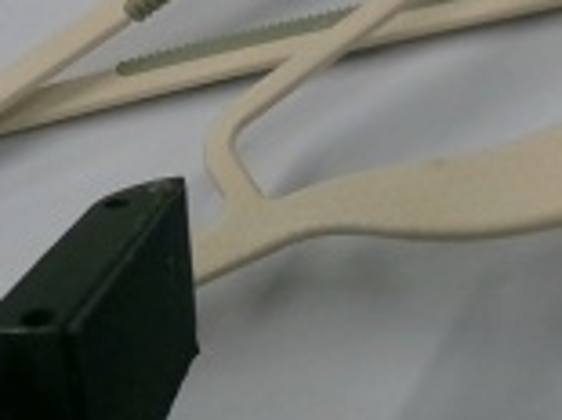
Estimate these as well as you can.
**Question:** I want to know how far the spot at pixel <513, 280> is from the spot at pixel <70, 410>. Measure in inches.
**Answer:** 4.0

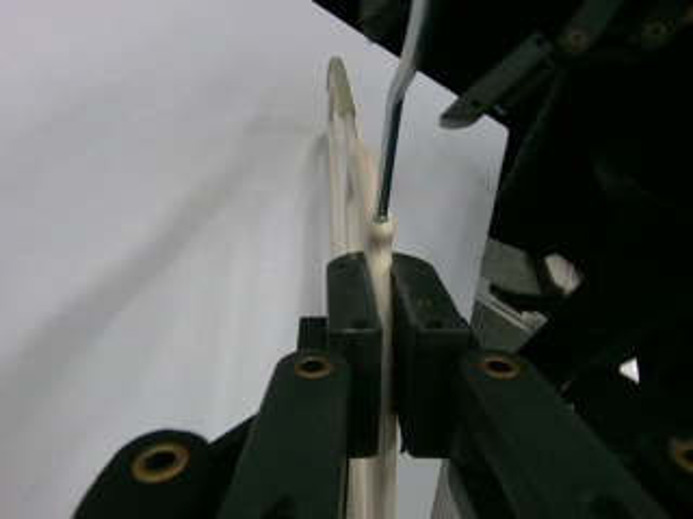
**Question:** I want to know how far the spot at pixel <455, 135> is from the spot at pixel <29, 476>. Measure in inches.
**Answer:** 15.0

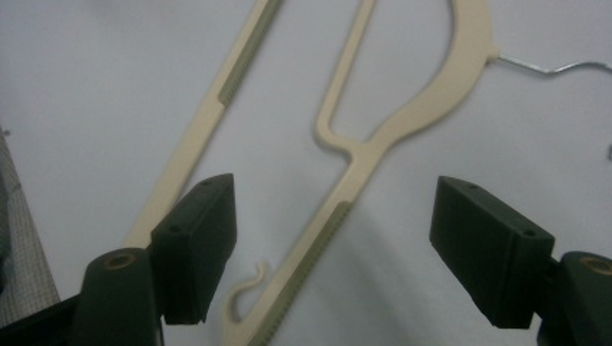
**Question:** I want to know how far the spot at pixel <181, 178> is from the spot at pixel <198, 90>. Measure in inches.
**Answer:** 1.9

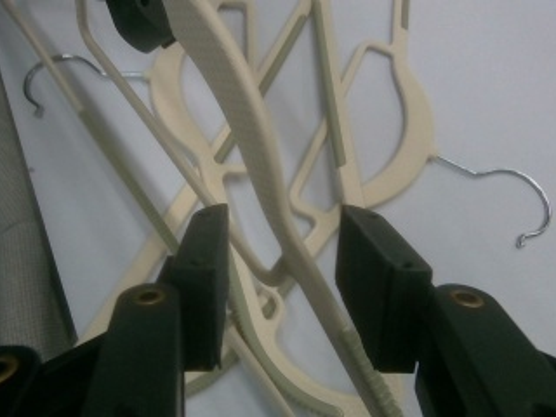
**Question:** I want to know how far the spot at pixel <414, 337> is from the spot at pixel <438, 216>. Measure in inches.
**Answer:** 6.8

